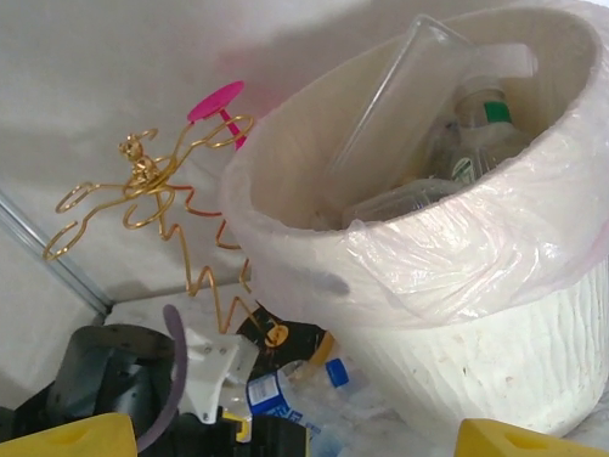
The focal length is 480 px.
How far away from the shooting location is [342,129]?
0.448m

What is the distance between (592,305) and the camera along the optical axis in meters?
0.318

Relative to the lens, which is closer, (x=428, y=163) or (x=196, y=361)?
(x=196, y=361)

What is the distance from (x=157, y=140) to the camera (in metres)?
0.666

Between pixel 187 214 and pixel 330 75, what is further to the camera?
pixel 187 214

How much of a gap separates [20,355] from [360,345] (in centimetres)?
75.4

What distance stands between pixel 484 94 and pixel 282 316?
242 mm

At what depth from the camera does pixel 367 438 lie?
0.484 m

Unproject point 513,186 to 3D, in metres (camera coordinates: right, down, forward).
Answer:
(0.098, -0.019, 0.227)

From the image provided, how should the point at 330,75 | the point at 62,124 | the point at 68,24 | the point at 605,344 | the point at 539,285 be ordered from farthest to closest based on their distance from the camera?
the point at 62,124, the point at 68,24, the point at 330,75, the point at 605,344, the point at 539,285

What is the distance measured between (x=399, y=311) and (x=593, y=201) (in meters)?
0.117

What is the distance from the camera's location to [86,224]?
0.826 meters

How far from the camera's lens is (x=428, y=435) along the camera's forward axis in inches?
17.59

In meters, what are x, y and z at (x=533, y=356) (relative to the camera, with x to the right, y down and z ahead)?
(0.153, 0.086, 0.318)

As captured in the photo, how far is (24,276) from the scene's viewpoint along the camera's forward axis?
87.4 centimetres

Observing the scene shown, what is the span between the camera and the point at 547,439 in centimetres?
7.9

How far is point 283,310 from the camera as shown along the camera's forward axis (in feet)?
1.194

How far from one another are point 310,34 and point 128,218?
44.4 centimetres

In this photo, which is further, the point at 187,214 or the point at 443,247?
the point at 187,214

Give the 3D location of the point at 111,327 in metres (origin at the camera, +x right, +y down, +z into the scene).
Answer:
(-0.135, 0.069, 0.326)

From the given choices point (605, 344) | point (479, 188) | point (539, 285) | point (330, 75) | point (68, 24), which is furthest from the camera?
point (68, 24)

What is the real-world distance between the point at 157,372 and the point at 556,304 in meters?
0.253

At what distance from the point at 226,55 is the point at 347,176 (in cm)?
23.3
